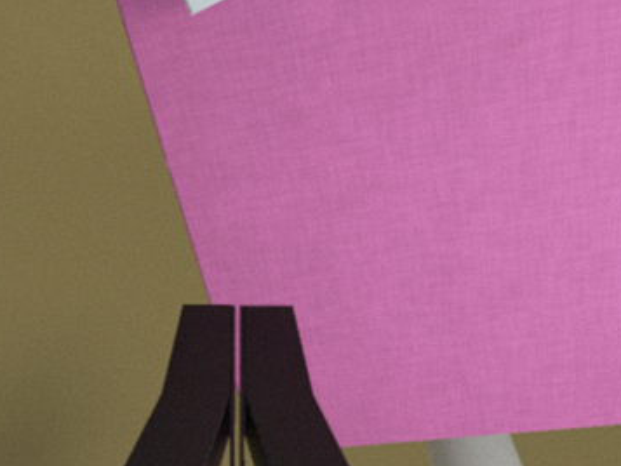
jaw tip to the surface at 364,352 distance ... 11.6 inches.
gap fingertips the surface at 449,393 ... 13.0 inches.
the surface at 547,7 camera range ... 11.3 inches.
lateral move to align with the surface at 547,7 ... 5.9 inches right.
